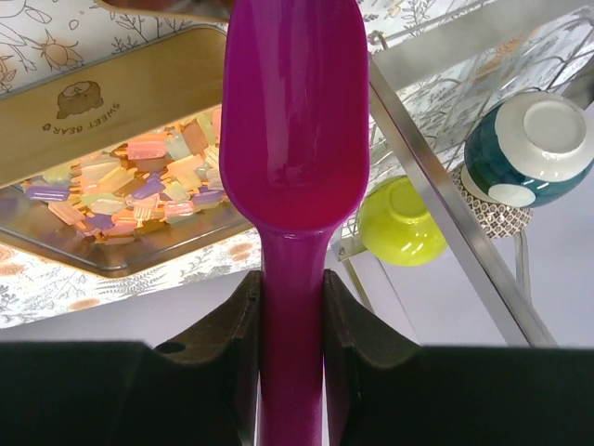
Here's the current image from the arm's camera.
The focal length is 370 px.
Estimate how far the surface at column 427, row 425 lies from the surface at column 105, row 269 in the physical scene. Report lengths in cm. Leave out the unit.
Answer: 36.1
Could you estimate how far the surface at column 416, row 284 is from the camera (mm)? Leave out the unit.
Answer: 785
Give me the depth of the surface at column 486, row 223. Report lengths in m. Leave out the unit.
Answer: 0.435
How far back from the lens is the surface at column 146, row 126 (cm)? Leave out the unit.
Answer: 18.8
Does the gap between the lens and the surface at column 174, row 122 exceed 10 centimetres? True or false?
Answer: True.
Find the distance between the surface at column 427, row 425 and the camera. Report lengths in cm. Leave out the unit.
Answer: 3.6
